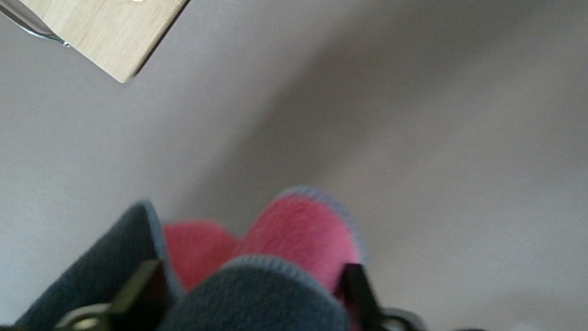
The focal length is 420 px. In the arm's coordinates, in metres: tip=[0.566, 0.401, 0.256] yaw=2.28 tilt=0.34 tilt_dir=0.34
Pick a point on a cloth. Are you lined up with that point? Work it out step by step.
Cloth: pixel (261, 300)
Where the gripper would land: (303, 78)
Gap right in the image ≈ 0.009 m, ignoring height (the point only appears left of the landing spot because of the viewpoint)
Gap up in the image ≈ 0.030 m, ignoring height (the point only appears below the landing spot because of the viewpoint)
Image right, in the arm's axes = (cos(yaw), sin(yaw)) = (cos(2.28), sin(2.28)) = (-0.651, 0.759)
Image up, in the arm's axes = (-sin(yaw), cos(yaw)) = (-0.759, -0.651)
Move = gap right * image right + gap up * image up = 0.009 * (-0.651, 0.759) + 0.030 * (-0.759, -0.651) = (-0.029, -0.013) m
New position = tip + move = (0.566, 0.401) + (-0.029, -0.013) = (0.537, 0.388) m
Length of the move = sqrt((-0.029)^2 + (-0.013)^2) = 0.032 m
Lined up (within 0.02 m)? 0.032 >= 0.02, so no
